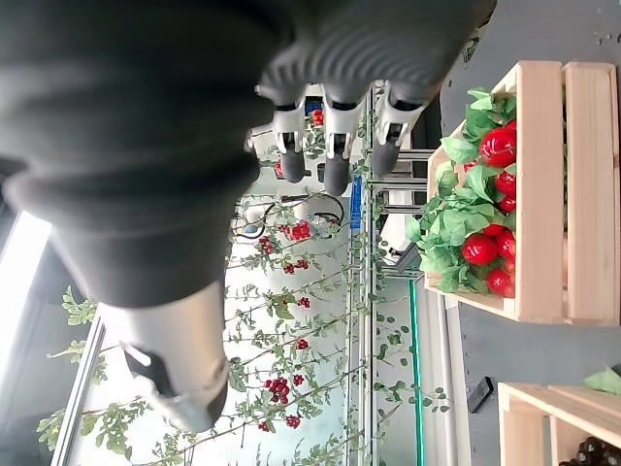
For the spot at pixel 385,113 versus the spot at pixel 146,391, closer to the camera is the spot at pixel 146,391.
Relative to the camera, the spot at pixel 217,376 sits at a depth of 4 inches.
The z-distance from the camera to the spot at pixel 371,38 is 3 inches.
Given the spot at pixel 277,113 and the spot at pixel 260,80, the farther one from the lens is the spot at pixel 277,113.
